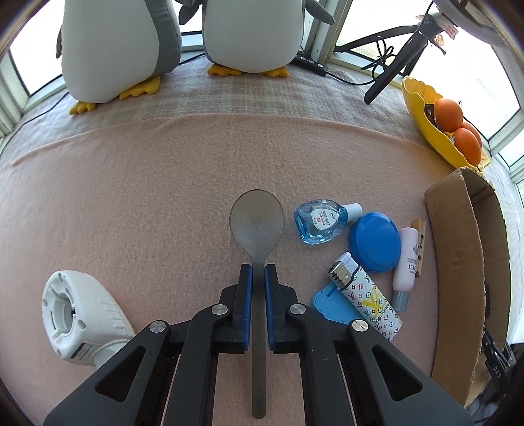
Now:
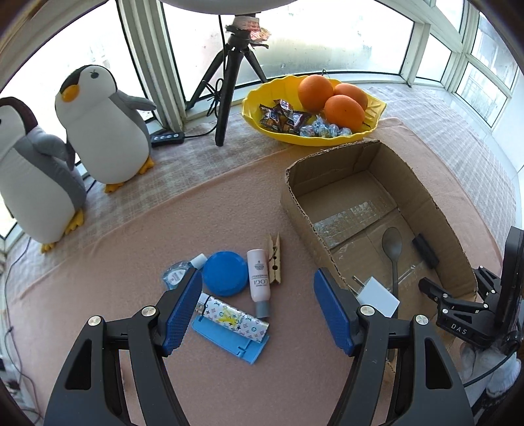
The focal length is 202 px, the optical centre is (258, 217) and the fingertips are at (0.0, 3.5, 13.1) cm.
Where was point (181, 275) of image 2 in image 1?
[333, 219]
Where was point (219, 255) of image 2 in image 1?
[380, 217]
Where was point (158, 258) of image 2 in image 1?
[284, 180]
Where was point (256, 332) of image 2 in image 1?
[392, 328]
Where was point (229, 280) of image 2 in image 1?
[385, 253]
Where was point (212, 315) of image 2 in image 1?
[357, 292]
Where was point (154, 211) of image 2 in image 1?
[289, 121]
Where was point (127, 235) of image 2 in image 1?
[236, 129]
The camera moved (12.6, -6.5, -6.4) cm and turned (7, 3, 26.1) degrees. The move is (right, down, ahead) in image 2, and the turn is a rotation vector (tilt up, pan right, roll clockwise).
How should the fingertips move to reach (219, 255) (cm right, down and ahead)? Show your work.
Same point in image 1: (380, 217)
Lens distortion: too large to triangulate
Depth ≈ 21.2 cm
Right of the camera = (x - centre x) * depth / focal length = (219 - 258) * 21.2 / 202 = -4.1 cm
Down from the camera = (y - centre y) * depth / focal length = (255 - 217) * 21.2 / 202 = 4.0 cm
Offset = (right, down, depth) - fingertips = (-4.1, 4.0, 21.2) - (0.0, 3.5, 13.1) = (-4.1, 0.5, 8.1) cm
Between the fingers? no
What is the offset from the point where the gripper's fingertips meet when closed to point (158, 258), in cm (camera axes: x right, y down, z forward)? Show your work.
Same point in image 1: (284, 180)
Lens distortion: too large to triangulate
Depth ≈ 22.3 cm
Right of the camera ≈ -12.3 cm
Down from the camera ≈ 5.0 cm
Offset = (right, down, depth) - fingertips = (-12.3, 5.0, 22.3) - (0.0, 3.5, 13.1) = (-12.3, 1.5, 9.2) cm
Between the fingers? no
